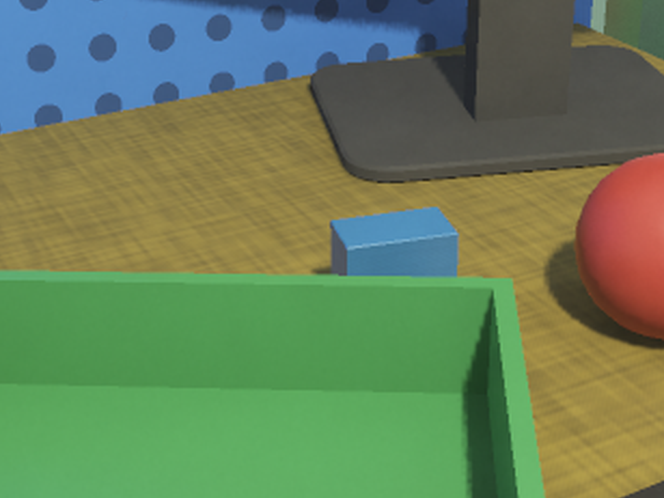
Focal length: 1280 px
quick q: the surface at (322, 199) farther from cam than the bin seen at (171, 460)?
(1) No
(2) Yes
2
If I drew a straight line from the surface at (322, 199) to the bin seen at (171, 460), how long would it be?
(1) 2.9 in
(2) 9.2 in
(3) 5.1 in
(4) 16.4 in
2
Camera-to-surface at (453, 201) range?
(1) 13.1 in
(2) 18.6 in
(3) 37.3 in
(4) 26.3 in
4
